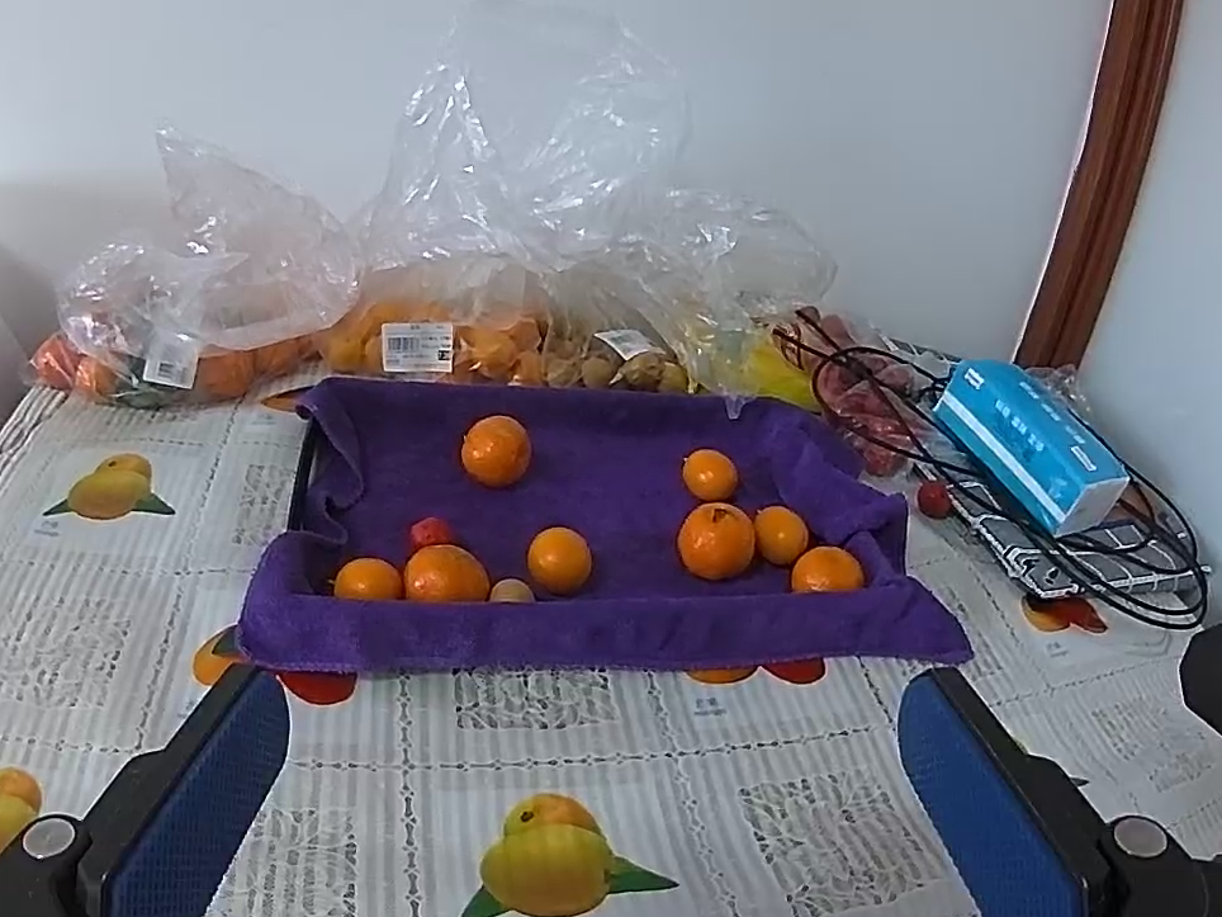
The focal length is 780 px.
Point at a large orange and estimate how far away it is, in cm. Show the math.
Pixel: (716, 538)
Opposite edges: (677, 541), (754, 541)
Apparent size = 754 − 677 = 77 px
Actual size ≈ 4.3 cm
Depth = focal length × actual size / apparent size = 780 × 4.3 / 77 = 43.6 cm
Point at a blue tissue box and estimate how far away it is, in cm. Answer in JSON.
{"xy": [998, 412], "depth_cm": 54.9}
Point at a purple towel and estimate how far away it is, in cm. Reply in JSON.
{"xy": [385, 440], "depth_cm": 49.8}
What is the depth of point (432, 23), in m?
0.54
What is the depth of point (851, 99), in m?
0.62
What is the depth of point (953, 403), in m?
0.59
